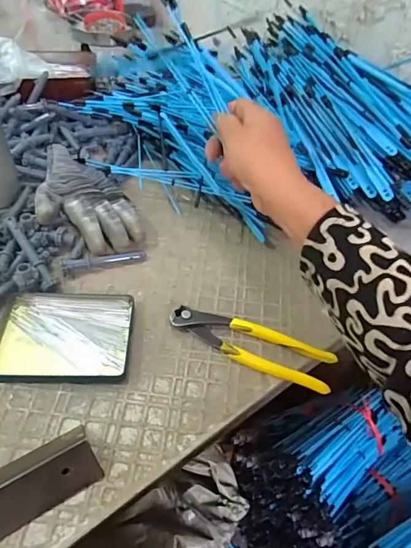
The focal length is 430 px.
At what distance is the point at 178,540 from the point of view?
830mm

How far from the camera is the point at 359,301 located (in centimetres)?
31.0

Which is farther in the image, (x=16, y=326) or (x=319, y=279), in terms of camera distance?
(x=16, y=326)

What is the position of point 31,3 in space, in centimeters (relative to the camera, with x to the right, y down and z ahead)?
(-38.3, -59.5, 94.1)

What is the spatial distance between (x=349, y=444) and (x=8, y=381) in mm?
533

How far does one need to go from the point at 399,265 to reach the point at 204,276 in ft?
0.752

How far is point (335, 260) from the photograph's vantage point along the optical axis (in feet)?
1.059

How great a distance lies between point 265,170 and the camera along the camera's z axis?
1.154ft

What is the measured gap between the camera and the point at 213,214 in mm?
559

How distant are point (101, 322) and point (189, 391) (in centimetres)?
11.7

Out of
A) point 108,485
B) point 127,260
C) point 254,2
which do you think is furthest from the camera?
point 254,2

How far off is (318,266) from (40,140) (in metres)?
0.437

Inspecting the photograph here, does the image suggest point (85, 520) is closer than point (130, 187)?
Yes

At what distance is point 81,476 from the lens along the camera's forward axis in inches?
13.21

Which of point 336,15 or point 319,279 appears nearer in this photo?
point 319,279

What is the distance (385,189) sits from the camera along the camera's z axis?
1.630 ft

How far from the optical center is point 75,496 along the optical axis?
13.11 inches

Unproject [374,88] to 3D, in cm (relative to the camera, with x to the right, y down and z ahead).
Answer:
(21.2, -23.2, 53.5)

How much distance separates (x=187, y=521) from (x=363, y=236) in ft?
2.593

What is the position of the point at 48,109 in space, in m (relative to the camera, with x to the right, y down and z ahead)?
(-0.221, -0.233, 0.603)

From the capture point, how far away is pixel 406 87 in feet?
1.694

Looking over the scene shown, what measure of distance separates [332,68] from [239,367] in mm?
412

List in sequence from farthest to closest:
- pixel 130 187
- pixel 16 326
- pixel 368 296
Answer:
pixel 130 187 > pixel 16 326 > pixel 368 296
